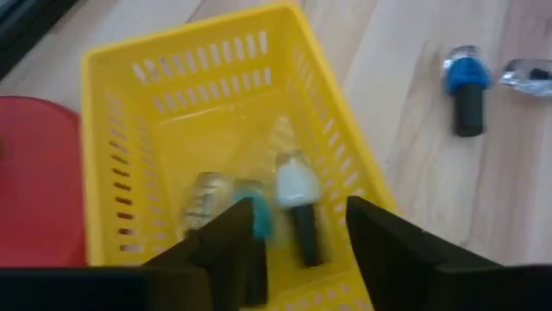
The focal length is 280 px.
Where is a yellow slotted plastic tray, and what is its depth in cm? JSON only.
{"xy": [211, 94], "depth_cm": 17.8}
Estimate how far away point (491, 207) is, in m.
0.164
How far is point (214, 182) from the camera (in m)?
0.149
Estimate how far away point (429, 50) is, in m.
0.207
